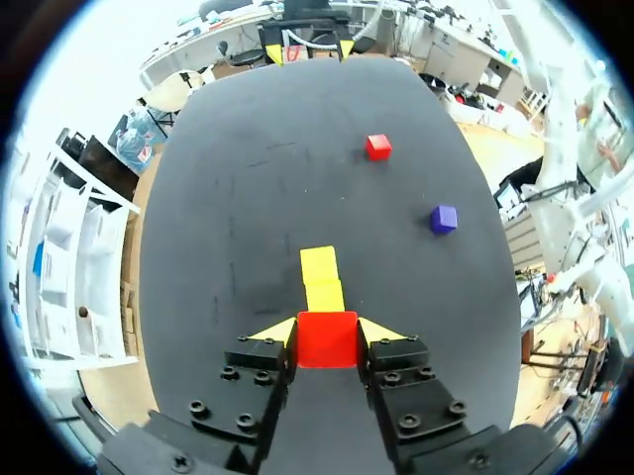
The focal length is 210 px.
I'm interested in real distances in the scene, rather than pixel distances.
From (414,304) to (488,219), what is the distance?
21.5 centimetres

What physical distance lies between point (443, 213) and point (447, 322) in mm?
155

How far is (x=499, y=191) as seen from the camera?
2.483 feet

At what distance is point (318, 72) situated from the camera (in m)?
0.410

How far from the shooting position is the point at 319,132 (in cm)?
34.0

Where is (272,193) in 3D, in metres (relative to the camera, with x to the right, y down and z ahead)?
(-0.081, -0.074, 0.305)

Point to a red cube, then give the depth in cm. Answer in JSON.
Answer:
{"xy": [327, 339], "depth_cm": 10.7}

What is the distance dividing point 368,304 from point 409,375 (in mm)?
197

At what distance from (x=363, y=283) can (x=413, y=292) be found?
72 mm

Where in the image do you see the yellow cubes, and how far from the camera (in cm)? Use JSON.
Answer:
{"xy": [322, 280], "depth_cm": 18.0}

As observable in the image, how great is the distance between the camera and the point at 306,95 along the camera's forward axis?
1.235 ft

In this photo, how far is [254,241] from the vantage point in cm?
28.4

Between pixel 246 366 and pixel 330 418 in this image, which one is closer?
pixel 246 366

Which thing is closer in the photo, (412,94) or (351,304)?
(351,304)

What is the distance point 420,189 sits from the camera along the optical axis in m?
0.304

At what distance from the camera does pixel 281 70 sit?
422mm

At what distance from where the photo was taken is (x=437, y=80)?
3.885 feet

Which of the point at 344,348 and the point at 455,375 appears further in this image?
the point at 455,375

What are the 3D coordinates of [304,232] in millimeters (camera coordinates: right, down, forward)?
(-30, -14, 286)
